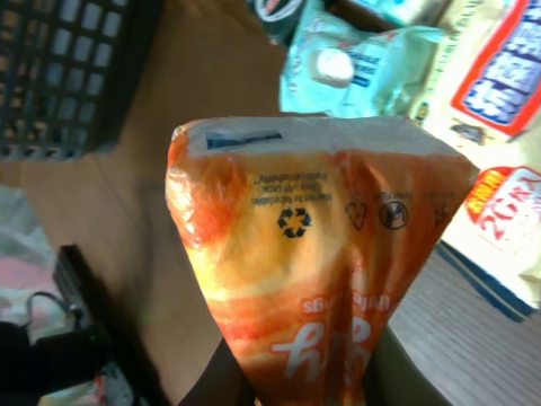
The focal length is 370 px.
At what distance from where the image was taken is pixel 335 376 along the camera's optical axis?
0.062 metres

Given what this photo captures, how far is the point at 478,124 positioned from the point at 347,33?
0.351 ft

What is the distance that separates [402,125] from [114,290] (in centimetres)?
49.9

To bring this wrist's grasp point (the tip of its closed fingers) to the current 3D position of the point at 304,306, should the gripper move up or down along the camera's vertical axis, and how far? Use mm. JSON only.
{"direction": "up", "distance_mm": 17}

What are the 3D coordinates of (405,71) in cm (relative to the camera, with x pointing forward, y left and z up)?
(19.6, -7.4, 7.2)

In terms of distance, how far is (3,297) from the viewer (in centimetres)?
97.7

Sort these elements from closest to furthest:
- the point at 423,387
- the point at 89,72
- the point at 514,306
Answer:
the point at 423,387, the point at 514,306, the point at 89,72

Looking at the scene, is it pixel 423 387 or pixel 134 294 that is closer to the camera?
pixel 423 387

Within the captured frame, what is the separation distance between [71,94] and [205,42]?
17.3 centimetres

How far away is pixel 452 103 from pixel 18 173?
914mm

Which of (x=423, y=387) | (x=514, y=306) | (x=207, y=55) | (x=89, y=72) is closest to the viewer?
(x=423, y=387)

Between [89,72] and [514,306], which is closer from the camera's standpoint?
[514,306]

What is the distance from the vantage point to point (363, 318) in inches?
2.51

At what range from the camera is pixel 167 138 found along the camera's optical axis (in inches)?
16.84

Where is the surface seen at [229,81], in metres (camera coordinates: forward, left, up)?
(0.356, 0.039, 0.117)

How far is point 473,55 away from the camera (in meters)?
0.178

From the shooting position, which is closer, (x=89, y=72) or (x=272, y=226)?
(x=272, y=226)

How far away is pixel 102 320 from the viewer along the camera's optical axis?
0.479m

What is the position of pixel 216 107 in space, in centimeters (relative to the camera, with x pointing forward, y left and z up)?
(36.8, 5.3, 9.5)

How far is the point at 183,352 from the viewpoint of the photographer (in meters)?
0.384

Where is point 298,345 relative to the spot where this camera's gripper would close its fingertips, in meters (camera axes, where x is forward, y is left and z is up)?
(-0.030, 0.001, 0.009)

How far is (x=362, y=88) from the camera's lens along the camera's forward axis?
207 millimetres

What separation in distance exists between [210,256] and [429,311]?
0.636ft

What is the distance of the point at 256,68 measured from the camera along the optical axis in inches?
13.01

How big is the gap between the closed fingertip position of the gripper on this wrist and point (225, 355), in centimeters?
3.1

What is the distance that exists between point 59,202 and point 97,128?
25.3 cm

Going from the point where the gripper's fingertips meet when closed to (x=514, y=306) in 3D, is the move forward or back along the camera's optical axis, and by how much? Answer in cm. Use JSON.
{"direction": "forward", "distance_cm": 7.0}
